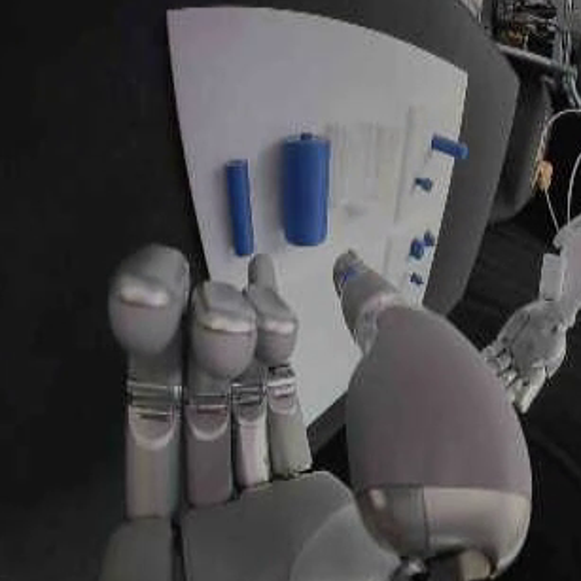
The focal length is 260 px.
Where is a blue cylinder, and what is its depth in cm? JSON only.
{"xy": [307, 158], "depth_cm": 13.9}
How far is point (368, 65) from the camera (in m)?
0.162
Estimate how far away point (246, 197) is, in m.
0.142
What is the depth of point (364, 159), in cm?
20.6
